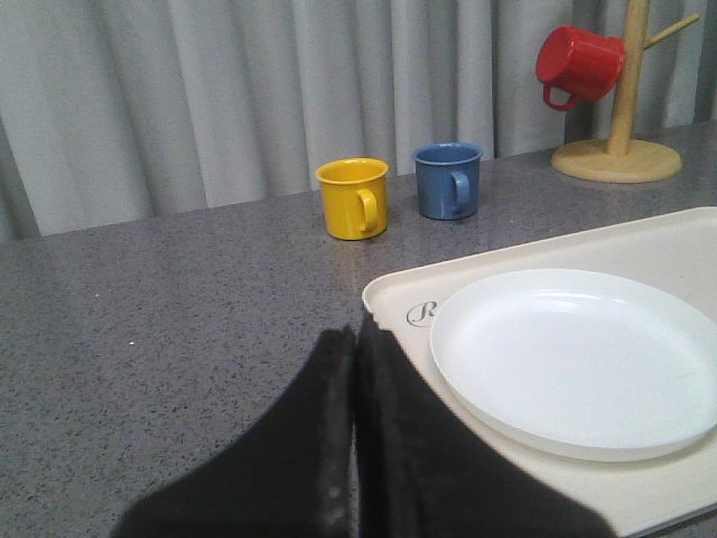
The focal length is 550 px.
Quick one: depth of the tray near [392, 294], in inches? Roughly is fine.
19in

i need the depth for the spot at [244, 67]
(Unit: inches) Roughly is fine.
26in

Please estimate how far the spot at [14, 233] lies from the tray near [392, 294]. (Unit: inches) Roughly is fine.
19in

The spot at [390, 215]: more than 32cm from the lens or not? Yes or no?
Yes

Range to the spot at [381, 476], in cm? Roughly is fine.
8cm

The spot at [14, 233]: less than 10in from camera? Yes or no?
No

